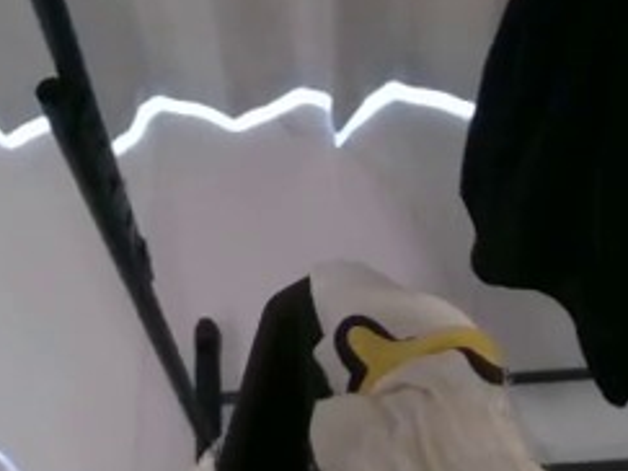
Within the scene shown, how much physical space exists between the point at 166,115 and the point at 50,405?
1.881 feet

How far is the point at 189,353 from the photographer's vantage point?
50.56 inches

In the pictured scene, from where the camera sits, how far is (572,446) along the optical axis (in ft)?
3.995

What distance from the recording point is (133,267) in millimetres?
747

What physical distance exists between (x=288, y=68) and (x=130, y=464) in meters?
0.721

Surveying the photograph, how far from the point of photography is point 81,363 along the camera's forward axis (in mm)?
1275

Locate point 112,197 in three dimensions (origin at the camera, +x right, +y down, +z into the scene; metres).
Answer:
(-0.160, -0.029, 0.663)

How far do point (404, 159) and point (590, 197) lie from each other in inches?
30.57

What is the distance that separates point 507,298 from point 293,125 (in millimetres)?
489

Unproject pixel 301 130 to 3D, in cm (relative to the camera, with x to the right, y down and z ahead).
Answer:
(-2.5, -18.2, 152.4)

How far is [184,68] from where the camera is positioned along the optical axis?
57.65 inches

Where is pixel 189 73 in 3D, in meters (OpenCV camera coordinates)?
(-0.216, -0.275, 1.475)

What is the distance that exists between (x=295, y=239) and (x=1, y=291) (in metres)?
0.493

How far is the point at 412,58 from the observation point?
149.2 centimetres

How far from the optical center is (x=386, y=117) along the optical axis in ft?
5.051

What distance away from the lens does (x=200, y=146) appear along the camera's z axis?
4.935 ft

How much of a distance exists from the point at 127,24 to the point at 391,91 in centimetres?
47.7

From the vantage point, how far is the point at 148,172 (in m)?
1.473
